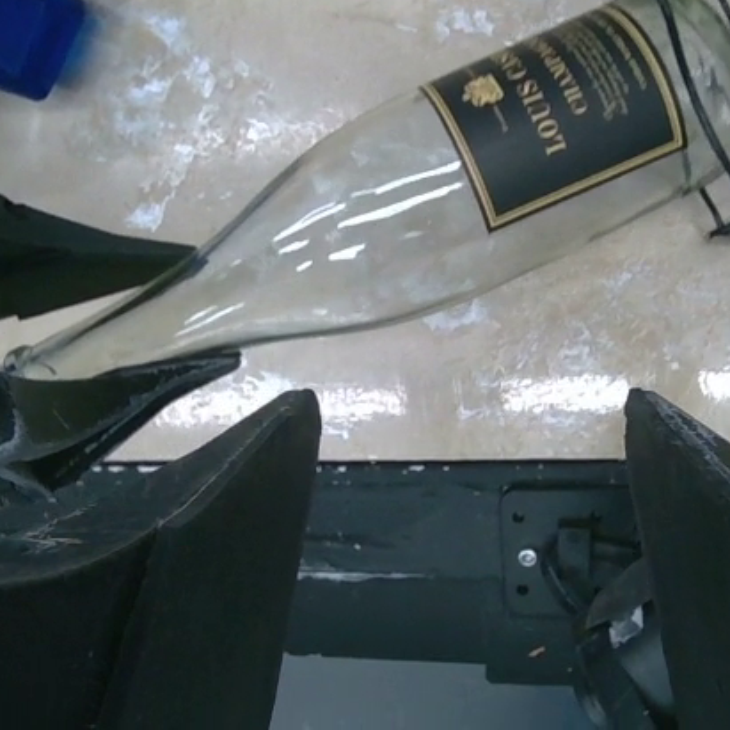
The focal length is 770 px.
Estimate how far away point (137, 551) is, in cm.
8.6
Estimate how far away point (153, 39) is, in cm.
41.4
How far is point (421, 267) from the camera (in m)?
0.286
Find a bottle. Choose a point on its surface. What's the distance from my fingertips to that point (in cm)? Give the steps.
Where the fingertips would meet: pixel (466, 451), depth ≈ 14.8 cm
Bottle: pixel (542, 144), depth ≈ 27.3 cm
Ahead = object depth - fingertip depth = 27.3 - 14.8 = 12.5 cm
Right of the fingertips ≈ 2.5 cm
Down from the fingertips ≈ -8.6 cm
Distance = √(ahead² + right² + down²) = √(12.5² + 2.5² + (-8.6)²) = 15.4 cm
